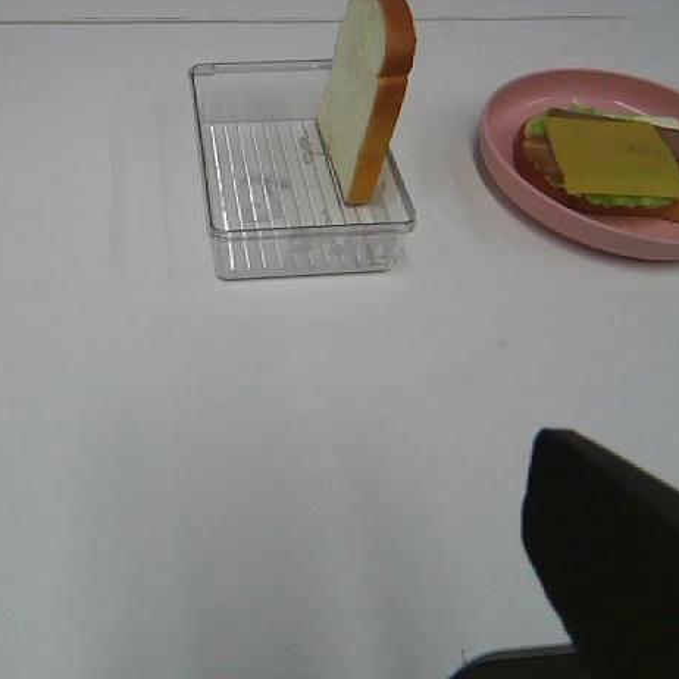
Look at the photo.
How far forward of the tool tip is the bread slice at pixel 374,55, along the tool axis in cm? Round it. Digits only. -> 39
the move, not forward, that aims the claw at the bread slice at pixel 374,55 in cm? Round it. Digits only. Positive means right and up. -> [9, 5]
